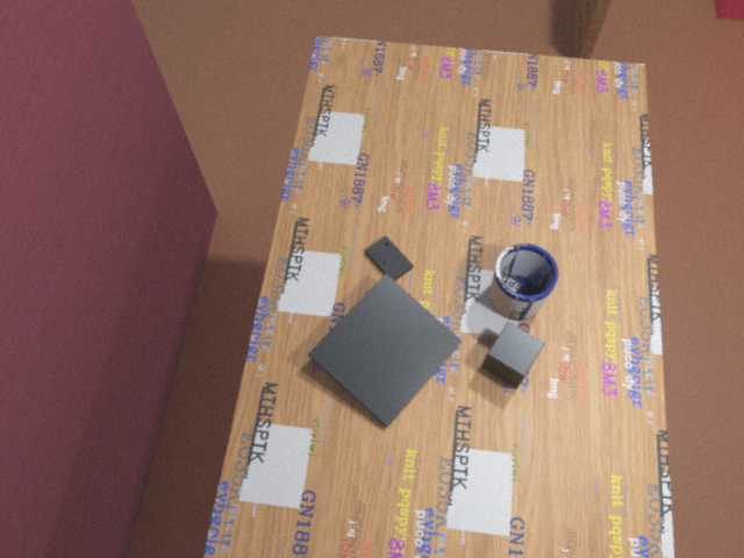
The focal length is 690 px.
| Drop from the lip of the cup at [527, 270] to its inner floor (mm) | 82 |
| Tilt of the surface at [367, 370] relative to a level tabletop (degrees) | 10 |
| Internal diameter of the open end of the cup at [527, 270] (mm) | 74 |
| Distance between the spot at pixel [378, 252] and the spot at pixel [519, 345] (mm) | 252 |
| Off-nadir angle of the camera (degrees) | 26 |
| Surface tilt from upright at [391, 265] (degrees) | 89 |
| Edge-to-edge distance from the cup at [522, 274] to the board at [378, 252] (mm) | 116 |
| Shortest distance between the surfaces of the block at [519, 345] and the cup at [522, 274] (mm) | 25 |
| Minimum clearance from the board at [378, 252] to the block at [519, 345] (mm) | 163 |
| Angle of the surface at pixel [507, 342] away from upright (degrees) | 90 |
